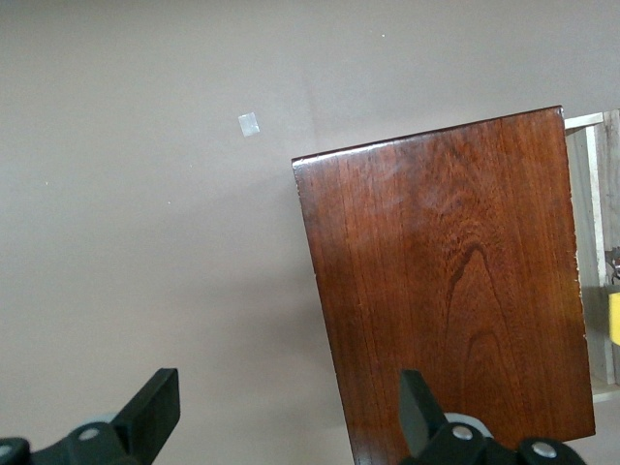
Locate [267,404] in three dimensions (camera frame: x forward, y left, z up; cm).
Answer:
(60.5, 7.3, -27.1)

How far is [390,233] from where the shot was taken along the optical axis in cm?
35.9

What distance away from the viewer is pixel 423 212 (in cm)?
35.6

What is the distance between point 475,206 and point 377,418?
0.23 metres

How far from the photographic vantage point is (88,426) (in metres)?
0.11

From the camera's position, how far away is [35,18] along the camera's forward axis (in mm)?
525

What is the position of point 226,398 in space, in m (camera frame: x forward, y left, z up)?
(0.603, 0.140, -0.261)

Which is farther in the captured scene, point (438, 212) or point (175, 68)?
point (175, 68)

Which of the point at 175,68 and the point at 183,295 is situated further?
the point at 183,295

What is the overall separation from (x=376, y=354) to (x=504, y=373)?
13.4cm

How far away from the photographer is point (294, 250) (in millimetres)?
572

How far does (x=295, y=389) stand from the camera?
0.60 meters

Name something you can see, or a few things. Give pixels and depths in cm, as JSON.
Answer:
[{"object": "box", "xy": [454, 281], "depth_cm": 36.6}]

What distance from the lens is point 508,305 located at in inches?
14.59

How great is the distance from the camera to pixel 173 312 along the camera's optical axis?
0.58 metres

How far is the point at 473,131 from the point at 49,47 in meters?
0.58

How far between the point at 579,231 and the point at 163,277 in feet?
1.84
